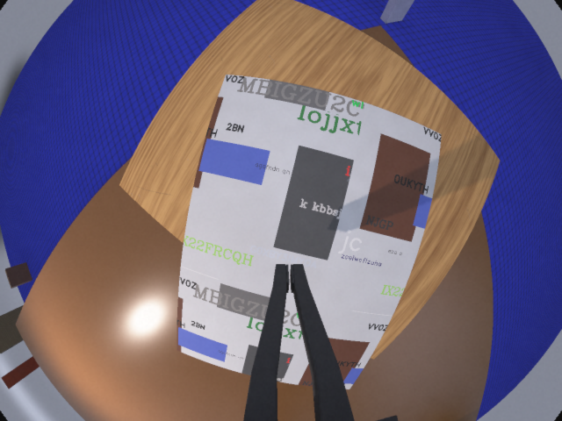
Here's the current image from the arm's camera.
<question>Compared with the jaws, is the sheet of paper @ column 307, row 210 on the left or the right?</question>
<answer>Right.</answer>
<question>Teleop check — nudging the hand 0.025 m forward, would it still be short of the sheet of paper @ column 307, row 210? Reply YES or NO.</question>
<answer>YES.</answer>
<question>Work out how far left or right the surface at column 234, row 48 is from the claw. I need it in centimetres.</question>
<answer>4.8 cm left.</answer>
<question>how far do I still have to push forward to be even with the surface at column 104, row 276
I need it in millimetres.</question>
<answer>22 mm.</answer>
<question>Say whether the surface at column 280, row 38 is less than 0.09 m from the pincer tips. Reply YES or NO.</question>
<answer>NO.</answer>
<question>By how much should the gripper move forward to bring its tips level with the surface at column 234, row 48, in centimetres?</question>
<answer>11.8 cm.</answer>
